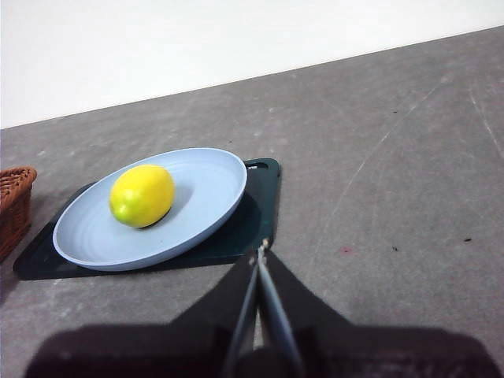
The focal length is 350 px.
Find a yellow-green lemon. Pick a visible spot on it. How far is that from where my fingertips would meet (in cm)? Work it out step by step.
Where the fingertips would meet: at (261, 273), depth: about 12.3 cm
Yellow-green lemon: at (142, 196), depth: about 33.0 cm
Forward = object depth - fingertip depth = 33.0 - 12.3 = 20.7 cm
Right of the fingertips: about -10.8 cm
Down from the fingertips: about -2.2 cm
Distance = sqrt(forward^2 + right^2 + down^2) = sqrt(20.7^2 + (-10.8)^2 + (-2.2)^2) = 23.5 cm
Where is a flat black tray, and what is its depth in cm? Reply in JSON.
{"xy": [252, 228], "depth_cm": 32.5}
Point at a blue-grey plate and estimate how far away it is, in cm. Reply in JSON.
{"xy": [213, 181], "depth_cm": 39.6}
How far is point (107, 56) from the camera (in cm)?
74.0
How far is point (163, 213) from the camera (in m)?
0.354
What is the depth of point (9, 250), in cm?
38.8
